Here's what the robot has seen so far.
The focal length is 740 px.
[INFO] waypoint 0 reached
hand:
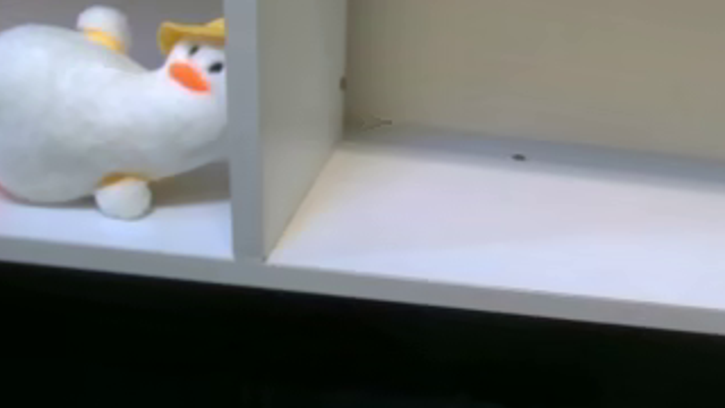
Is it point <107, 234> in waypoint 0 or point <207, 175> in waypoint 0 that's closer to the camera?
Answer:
Going with point <107, 234> in waypoint 0.
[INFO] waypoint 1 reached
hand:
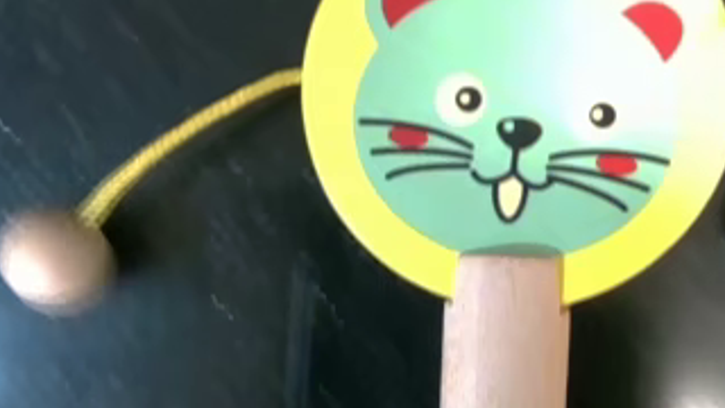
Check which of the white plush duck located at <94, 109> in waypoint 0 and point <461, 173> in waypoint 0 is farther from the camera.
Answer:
Point <461, 173> in waypoint 0, I'd say.
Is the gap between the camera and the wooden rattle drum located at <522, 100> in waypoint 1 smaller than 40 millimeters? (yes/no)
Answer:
No.
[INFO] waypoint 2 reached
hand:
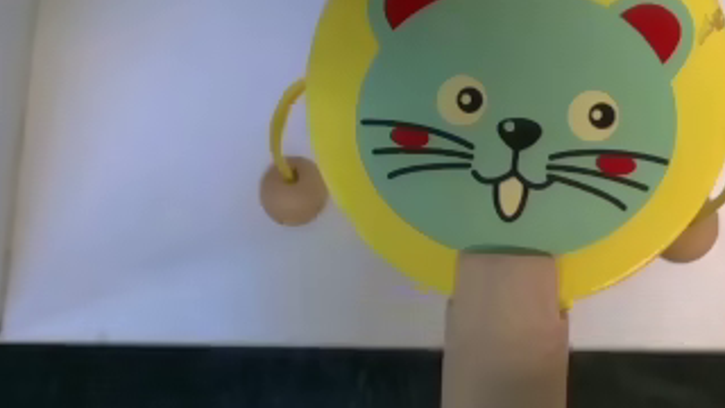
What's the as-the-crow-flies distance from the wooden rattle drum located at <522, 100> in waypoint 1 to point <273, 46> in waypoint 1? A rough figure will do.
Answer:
Looks like 36 millimeters.
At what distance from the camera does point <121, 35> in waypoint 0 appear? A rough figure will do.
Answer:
I'd estimate 362 millimeters.
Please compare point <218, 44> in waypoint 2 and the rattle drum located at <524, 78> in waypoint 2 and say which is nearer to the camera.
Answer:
The rattle drum located at <524, 78> in waypoint 2, by the look of it.
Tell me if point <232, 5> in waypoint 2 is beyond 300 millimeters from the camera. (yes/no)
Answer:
No.
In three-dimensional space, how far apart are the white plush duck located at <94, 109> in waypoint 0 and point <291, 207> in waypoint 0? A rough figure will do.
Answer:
Straight line: 88 millimeters.
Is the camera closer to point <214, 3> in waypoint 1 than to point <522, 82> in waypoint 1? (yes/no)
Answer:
No.
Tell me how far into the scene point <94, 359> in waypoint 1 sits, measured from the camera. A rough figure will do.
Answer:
It's about 106 millimeters away.
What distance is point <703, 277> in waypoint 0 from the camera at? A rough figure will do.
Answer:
Around 320 millimeters.
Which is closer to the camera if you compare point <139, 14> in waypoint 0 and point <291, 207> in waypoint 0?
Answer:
Should be point <291, 207> in waypoint 0.
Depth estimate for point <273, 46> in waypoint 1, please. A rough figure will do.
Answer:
Estimated at 100 millimeters.
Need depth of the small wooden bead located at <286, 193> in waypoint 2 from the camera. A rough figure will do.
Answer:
176 millimeters or so.
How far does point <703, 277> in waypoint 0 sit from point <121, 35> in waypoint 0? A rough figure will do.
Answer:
Looks like 286 millimeters.
